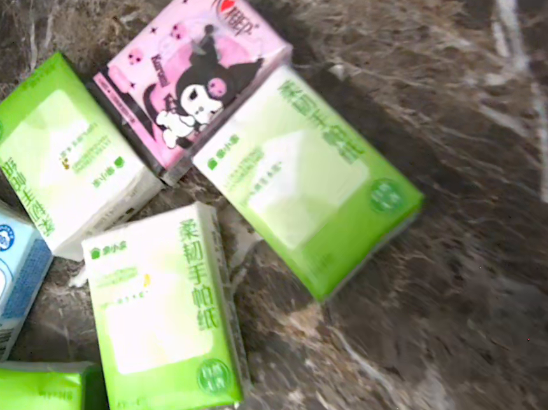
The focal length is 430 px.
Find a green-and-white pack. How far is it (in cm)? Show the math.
Pixel: (304, 177)
Opposite edges: (238, 110), (374, 251)
Apparent span = √((374 - 238)² + (251 - 110)²) = 196 px
True span ≈ 7.1 cm
Depth = focal length × true span / apparent span = 430 × 7.1 / 196 = 15.6 cm
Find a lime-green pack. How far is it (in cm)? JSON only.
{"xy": [32, 405], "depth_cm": 17.1}
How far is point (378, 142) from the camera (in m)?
0.184
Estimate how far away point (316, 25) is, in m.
0.198
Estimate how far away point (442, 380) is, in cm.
16.5
